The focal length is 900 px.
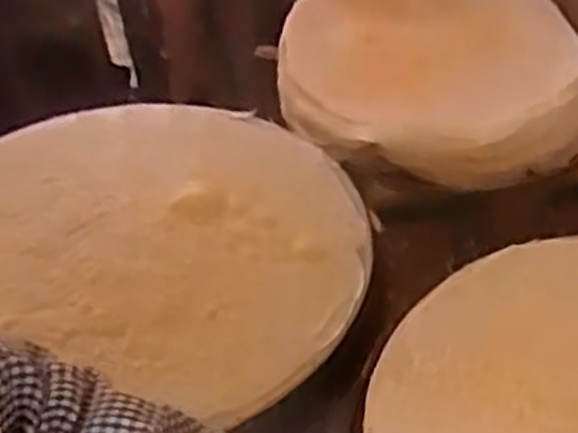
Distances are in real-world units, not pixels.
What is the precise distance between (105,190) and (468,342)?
0.35 m

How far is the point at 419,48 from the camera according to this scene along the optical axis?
3.877 feet

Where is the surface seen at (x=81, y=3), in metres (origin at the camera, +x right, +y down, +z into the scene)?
(-0.476, -0.492, 2.269)

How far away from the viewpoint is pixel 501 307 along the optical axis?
648mm

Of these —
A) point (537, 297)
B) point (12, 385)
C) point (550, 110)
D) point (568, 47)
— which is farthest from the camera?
point (568, 47)

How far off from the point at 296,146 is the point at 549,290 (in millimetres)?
280

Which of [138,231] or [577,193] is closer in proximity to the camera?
[138,231]

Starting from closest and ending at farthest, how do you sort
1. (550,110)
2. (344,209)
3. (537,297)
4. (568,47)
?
(537,297) < (344,209) < (550,110) < (568,47)

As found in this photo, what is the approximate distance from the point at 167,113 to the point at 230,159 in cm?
9.9

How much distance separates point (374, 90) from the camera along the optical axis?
3.644ft

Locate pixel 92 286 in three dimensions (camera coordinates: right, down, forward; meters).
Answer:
(-0.150, 0.055, 0.721)

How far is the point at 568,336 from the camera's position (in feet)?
2.03

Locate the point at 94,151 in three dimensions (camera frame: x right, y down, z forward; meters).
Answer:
(-0.171, -0.056, 0.849)

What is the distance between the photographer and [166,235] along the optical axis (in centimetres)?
74.7

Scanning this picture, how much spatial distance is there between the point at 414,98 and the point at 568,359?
0.54 metres

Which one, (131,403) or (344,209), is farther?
(344,209)

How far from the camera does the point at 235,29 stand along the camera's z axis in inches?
68.68

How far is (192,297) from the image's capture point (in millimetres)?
700

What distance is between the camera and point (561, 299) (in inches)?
25.62

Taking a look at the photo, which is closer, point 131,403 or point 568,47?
point 131,403

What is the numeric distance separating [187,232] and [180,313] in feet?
0.26

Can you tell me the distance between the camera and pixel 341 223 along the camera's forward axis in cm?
73.4

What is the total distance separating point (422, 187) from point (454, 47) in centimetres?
22.0
